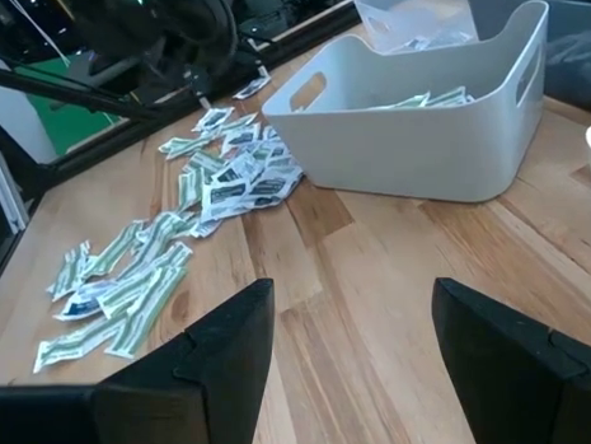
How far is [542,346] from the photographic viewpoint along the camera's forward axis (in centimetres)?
6.5

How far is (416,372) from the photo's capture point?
0.210 metres

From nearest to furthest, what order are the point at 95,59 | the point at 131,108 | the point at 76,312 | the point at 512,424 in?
the point at 512,424 → the point at 76,312 → the point at 131,108 → the point at 95,59

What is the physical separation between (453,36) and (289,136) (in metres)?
0.282

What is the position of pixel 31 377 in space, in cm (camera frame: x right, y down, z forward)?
(-21.8, 12.8, 34.8)

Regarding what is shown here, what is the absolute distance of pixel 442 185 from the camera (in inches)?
10.98

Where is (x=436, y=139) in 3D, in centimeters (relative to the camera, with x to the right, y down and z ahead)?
(8.7, -5.1, 24.7)

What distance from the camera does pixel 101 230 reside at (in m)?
0.504

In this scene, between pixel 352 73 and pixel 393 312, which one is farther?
pixel 352 73

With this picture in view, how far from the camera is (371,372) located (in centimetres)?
22.1

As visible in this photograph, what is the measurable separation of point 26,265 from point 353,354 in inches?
18.47

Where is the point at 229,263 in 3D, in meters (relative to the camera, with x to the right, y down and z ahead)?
(-0.055, 0.035, 0.347)

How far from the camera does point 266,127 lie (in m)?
0.515

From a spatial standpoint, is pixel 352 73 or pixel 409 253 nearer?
pixel 409 253

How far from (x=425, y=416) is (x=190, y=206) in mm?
328

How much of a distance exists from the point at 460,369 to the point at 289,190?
11.99 inches

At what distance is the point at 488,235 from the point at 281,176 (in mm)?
210

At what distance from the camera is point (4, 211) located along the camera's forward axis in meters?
0.695

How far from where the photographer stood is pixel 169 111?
697mm

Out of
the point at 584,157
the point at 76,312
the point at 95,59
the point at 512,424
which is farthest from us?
the point at 95,59

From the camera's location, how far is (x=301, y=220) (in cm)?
34.9

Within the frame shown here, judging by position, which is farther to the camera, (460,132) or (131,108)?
(131,108)

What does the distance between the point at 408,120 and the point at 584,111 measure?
160 millimetres
